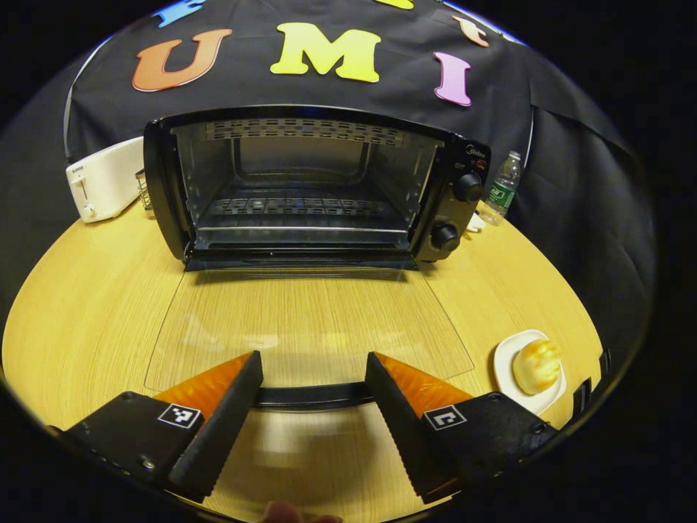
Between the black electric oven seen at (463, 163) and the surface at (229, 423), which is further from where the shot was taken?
The black electric oven seen at (463, 163)
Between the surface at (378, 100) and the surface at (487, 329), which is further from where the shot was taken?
The surface at (378, 100)
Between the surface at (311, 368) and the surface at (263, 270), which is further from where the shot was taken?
The surface at (263, 270)
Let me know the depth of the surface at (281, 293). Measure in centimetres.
Around 21.2cm
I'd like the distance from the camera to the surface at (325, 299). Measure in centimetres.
Around 21.5cm
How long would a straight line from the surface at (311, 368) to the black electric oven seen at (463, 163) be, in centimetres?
Around 23.7cm
